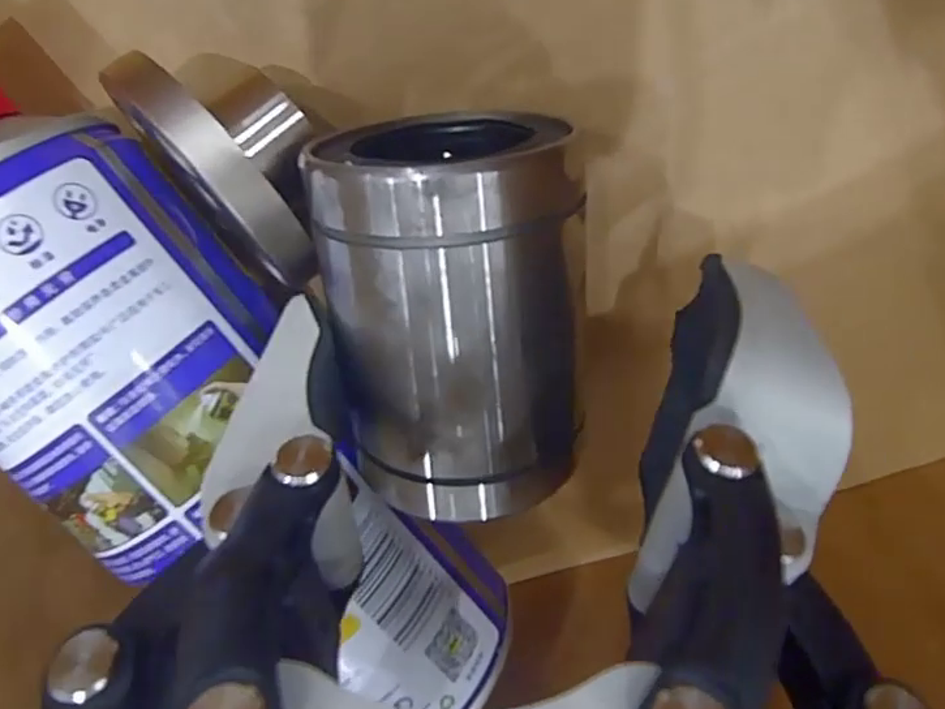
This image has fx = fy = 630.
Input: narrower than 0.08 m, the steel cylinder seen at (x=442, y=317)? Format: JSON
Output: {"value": true}
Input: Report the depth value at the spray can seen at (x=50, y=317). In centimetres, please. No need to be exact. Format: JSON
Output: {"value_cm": 11}
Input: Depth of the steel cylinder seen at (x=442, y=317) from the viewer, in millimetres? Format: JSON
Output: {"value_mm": 96}
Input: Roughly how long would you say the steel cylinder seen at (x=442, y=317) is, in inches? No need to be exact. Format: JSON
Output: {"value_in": 3}
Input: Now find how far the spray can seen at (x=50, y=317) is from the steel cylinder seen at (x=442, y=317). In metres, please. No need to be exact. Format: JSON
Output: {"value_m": 0.07}
